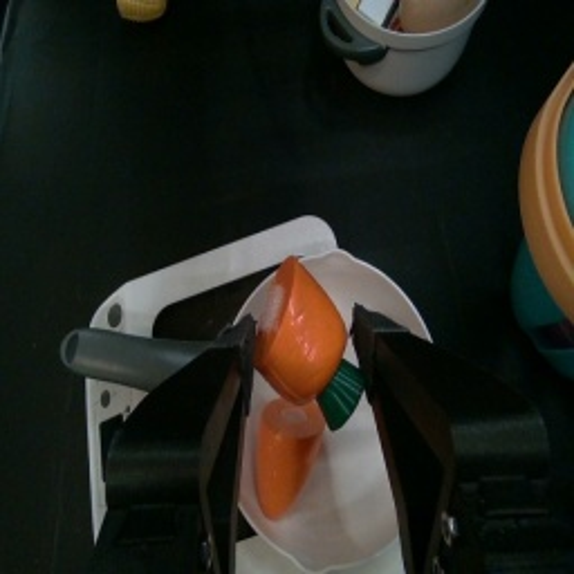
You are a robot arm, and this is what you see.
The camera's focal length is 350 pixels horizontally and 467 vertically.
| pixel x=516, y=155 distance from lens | 31.4 cm |
